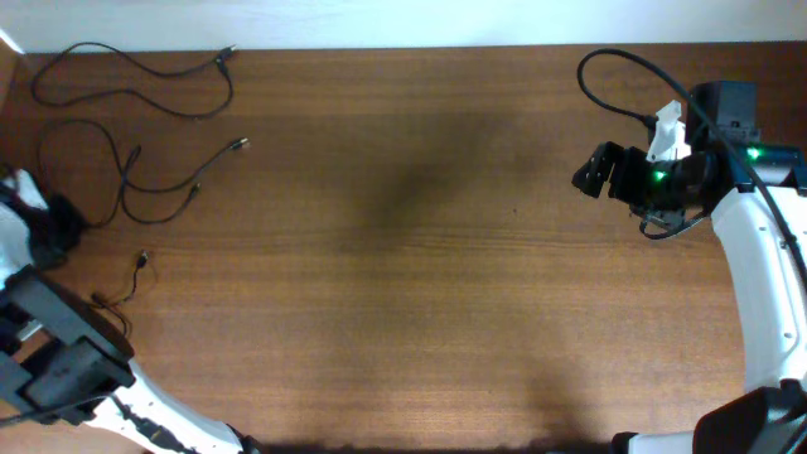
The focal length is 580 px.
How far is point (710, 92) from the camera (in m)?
0.593
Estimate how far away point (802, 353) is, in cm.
42.0
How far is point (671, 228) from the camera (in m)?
0.720
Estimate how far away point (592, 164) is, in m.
0.731
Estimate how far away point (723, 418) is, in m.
0.453
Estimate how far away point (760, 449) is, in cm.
41.1
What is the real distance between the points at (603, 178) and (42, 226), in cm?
70.9
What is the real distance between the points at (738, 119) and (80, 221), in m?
0.827
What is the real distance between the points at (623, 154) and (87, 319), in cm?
59.4
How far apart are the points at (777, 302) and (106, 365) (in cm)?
56.7
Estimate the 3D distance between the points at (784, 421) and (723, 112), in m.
0.309
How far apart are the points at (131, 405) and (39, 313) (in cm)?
12.9
